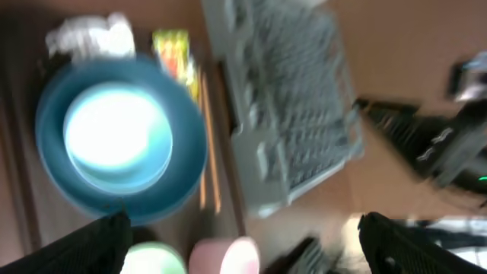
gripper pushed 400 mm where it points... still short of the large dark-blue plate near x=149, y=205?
no
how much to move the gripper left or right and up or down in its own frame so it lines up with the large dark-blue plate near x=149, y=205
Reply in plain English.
To center the large dark-blue plate near x=149, y=205 on the tool axis, the gripper moves 122 mm left and 143 mm down.
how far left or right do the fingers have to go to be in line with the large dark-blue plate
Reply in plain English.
122 mm left to line up with the large dark-blue plate.
